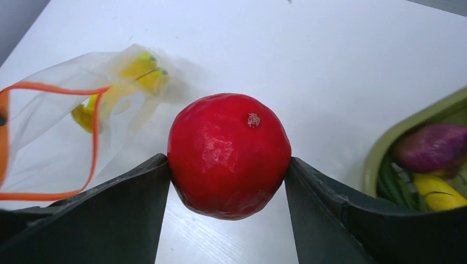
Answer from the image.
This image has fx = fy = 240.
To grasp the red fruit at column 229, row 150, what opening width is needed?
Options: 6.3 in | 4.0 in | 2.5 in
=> 2.5 in
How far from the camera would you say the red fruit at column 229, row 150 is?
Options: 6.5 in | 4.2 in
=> 4.2 in
